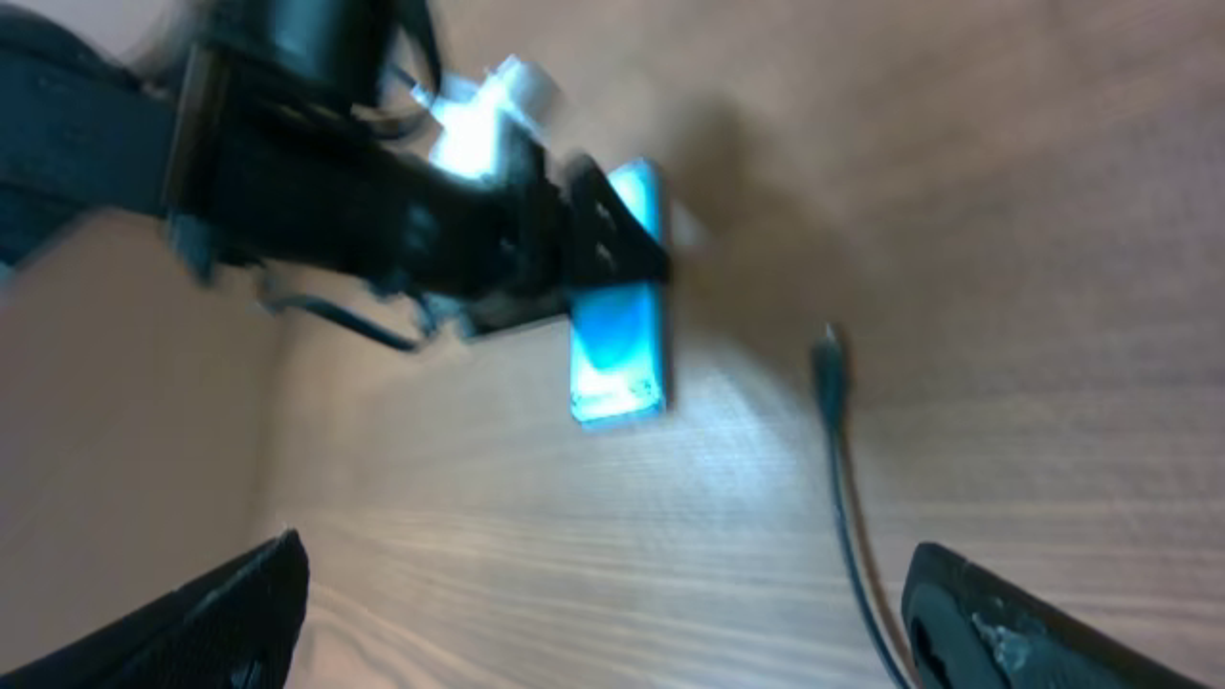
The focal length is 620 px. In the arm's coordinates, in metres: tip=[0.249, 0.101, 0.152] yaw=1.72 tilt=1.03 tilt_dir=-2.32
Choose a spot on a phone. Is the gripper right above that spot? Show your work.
Phone: at (619, 324)
Spot straight below the gripper: (970, 554)
Offset right in the image ~ -0.153 m
Offset up in the image ~ 0.115 m
Image right, in the arm's axes = (cos(yaw), sin(yaw)) = (cos(1.72), sin(1.72)) = (-0.149, 0.989)
Image up, in the arm's axes = (-sin(yaw), cos(yaw)) = (-0.989, -0.149)
Move = offset right * image right + offset up * image up = -0.153 * (-0.149, 0.989) + 0.115 * (-0.989, -0.149) = (-0.091, -0.168) m
Goal = tip + move = (0.249, 0.101) + (-0.091, -0.168) = (0.158, -0.067) m
Length of the move = sqrt((-0.091)**2 + (-0.168)**2) = 0.191 m
Lined up (within 0.02 m)? 0.191 >= 0.02, so no
